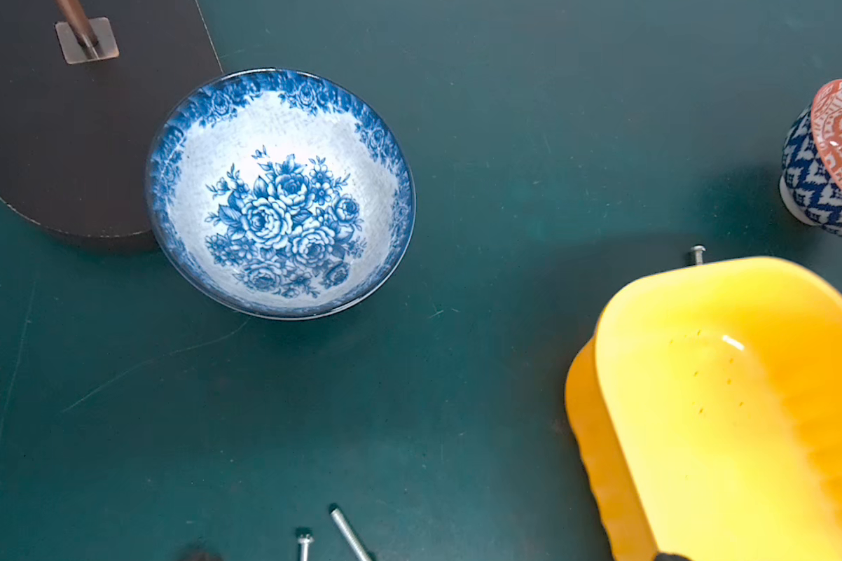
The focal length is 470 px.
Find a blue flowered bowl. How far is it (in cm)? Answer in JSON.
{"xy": [278, 176], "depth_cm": 25.3}
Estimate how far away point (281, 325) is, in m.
0.25
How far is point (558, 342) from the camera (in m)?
0.28
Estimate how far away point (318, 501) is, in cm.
22.7
